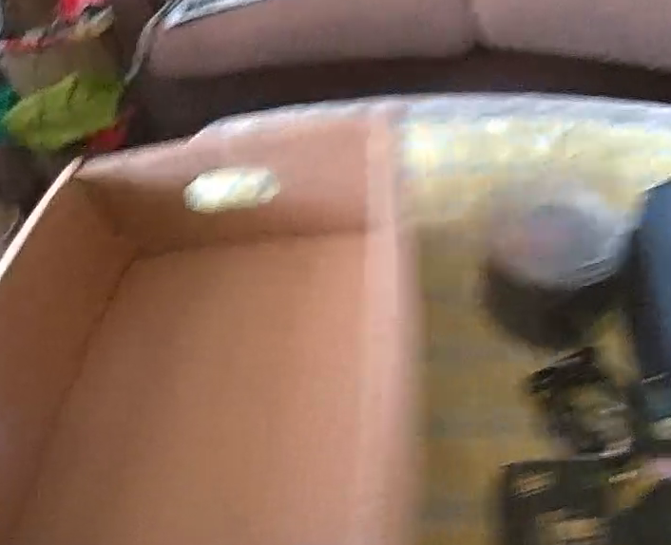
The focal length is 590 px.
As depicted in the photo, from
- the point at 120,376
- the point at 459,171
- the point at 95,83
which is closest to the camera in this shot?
the point at 120,376

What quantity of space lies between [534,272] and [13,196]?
1380 mm

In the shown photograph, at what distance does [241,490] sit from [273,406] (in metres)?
0.051

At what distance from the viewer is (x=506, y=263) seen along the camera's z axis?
300 mm

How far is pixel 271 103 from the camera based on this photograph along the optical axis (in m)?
1.079

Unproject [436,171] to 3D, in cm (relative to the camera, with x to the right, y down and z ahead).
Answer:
(8.1, -8.1, 45.3)

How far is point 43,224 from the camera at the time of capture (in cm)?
33.7

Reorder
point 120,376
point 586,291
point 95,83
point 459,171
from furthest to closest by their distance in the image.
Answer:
point 95,83 > point 459,171 > point 120,376 > point 586,291

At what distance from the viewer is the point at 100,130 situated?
121.8 cm

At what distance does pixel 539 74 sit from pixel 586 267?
2.601 ft

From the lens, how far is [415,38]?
0.954m

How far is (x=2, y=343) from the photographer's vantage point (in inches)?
11.17

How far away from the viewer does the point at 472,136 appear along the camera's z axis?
0.486 meters

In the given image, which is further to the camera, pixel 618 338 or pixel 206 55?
pixel 206 55

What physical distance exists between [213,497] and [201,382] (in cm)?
7.7

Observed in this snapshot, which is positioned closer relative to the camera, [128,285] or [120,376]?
[120,376]

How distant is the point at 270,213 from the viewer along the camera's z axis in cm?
40.2

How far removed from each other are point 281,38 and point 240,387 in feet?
2.673

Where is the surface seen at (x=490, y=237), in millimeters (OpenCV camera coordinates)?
(84, -21, 310)

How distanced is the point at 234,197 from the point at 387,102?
24.3 cm

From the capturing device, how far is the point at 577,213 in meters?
0.309

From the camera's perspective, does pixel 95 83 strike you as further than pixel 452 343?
Yes

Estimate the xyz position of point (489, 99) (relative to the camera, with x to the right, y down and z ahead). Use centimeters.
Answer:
(15.5, -17.3, 54.6)
